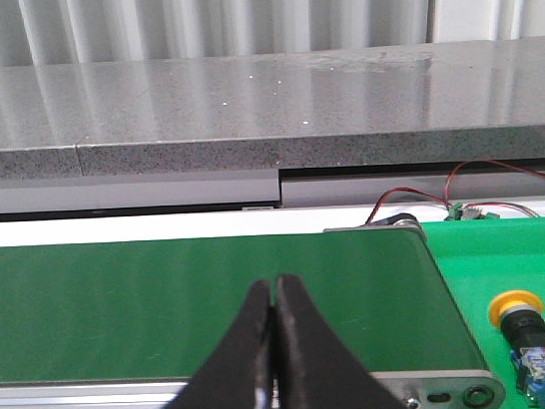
**Quick one: fingertip distance to the green belt at [154, 293]?**
roughly 23.5 centimetres

**Up-down offset from the TCP line to the button at [535, 338], per the wrist camera?**
Looks like 13.9 centimetres down.

**What's the lateral misalignment of the button at [535, 338] relative to the jaws?**
From here, 17.0 centimetres to the right.

